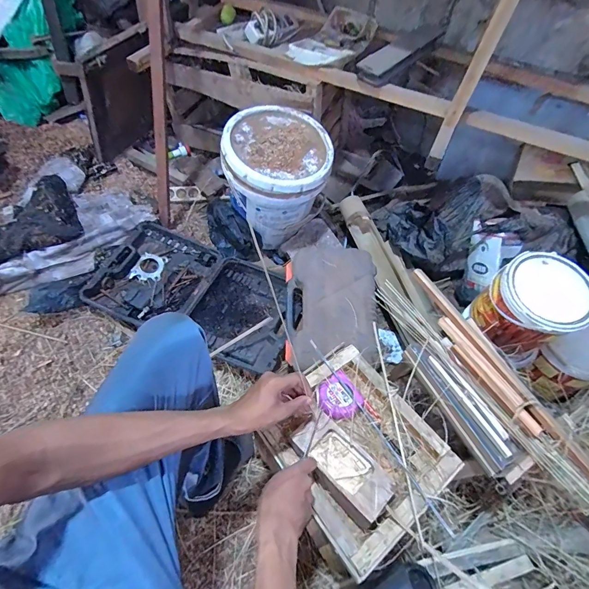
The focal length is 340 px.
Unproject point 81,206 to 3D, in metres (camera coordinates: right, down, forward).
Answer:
(-0.680, -0.282, 1.097)

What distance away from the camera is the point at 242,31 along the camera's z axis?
1.120m

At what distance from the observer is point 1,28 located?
1.410m

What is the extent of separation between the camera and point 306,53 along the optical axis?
96.7 cm

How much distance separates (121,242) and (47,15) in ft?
3.418

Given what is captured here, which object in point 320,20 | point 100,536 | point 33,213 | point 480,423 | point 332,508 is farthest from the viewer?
point 320,20

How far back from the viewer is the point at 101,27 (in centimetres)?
150.7

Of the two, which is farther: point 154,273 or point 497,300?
point 154,273

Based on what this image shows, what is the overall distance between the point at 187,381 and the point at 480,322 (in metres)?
0.690

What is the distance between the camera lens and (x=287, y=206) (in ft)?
3.185

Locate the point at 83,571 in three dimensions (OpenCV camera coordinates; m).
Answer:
(-0.221, 0.290, 0.360)

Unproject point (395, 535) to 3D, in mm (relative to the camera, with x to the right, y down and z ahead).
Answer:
(151, 360, 514)

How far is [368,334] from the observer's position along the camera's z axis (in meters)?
0.874

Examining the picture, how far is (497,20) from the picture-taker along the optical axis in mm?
710

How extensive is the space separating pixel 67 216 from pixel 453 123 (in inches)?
42.10

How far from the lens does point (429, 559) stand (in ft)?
2.194

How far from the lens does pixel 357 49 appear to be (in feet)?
3.486

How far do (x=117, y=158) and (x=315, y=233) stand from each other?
0.785 meters

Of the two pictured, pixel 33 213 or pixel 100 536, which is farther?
pixel 33 213

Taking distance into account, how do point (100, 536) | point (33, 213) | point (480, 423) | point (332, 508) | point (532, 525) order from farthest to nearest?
1. point (33, 213)
2. point (532, 525)
3. point (480, 423)
4. point (332, 508)
5. point (100, 536)

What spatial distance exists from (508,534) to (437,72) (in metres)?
1.474

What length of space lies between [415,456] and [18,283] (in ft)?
3.653

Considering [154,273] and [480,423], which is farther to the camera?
[154,273]
